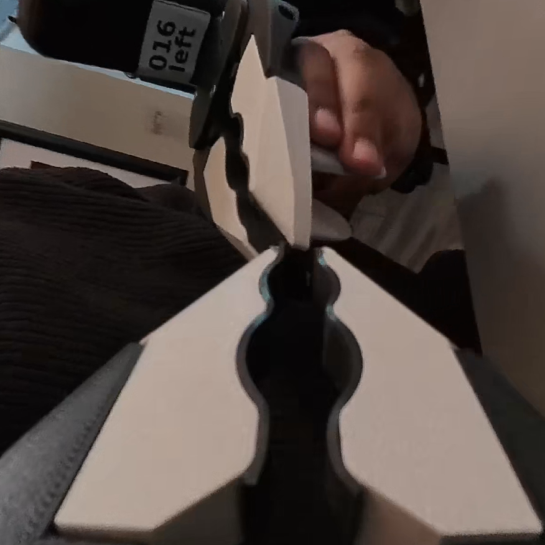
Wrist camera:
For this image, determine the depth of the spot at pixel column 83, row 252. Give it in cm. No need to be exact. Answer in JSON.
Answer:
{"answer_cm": 30}
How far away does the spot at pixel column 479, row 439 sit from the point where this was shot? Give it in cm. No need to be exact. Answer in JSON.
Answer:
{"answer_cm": 7}
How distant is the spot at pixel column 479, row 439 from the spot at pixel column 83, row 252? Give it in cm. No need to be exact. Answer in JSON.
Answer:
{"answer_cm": 27}
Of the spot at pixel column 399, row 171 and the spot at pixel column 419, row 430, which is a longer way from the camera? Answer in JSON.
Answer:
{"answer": "spot at pixel column 399, row 171"}
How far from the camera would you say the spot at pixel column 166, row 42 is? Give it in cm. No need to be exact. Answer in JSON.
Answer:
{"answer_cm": 25}
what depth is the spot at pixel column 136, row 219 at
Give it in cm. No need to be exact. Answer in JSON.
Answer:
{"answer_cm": 32}
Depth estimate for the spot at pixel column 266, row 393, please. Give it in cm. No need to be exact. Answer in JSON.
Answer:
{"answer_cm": 25}
